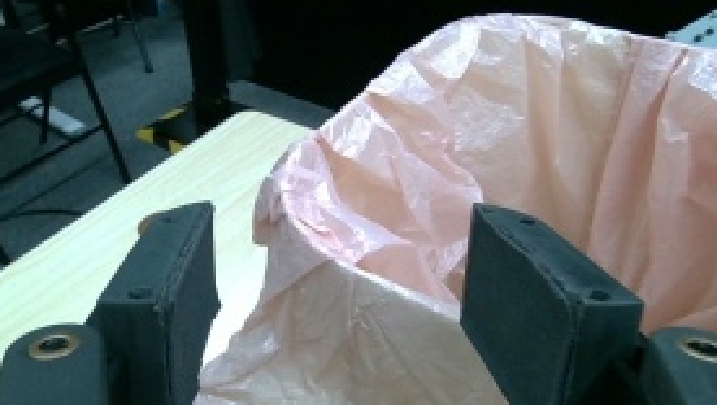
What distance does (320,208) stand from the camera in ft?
0.461

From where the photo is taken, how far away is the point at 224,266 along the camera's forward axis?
0.537 meters

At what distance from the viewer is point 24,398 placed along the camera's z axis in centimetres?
5.7

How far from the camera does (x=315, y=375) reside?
136mm

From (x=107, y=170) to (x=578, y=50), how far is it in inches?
67.41

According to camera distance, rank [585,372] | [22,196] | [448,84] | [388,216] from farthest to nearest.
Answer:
[22,196] > [448,84] > [388,216] > [585,372]

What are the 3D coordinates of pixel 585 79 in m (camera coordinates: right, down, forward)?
(0.089, -0.049, 0.237)

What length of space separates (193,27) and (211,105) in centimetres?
25.5

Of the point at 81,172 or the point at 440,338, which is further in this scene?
the point at 81,172

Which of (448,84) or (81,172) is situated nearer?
(448,84)

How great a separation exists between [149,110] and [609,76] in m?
1.978

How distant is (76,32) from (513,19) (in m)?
2.692

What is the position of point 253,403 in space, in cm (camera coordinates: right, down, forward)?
(-2.8, 5.3, 14.4)

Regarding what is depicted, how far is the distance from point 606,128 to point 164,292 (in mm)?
213

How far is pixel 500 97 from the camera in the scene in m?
0.228

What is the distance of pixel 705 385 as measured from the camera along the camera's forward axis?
6.5cm

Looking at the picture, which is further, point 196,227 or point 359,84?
point 359,84

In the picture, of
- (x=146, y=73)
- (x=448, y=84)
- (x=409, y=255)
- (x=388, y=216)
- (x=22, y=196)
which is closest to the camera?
(x=409, y=255)

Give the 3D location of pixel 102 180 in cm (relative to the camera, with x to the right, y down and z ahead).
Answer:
(-78.6, -6.8, 165.7)

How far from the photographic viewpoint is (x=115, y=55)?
2331 millimetres

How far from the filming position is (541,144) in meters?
0.242

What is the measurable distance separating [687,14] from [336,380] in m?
1.193

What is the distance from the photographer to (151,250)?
0.086 metres
